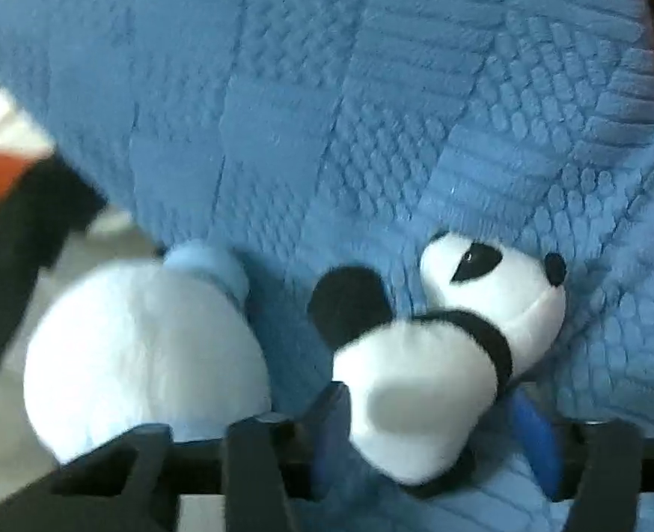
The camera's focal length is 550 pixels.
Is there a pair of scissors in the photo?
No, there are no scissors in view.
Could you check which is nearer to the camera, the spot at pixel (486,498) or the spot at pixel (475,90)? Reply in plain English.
Of the spot at pixel (486,498) and the spot at pixel (475,90), the one in front from the camera's view is the spot at pixel (486,498).
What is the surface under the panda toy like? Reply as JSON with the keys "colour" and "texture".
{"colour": "blue", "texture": "quilted"}
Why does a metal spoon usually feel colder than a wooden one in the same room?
Metal conducts heat away from your hand faster than wood does.
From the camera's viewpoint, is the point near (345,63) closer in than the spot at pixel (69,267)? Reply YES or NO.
YES.
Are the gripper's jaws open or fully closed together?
Open
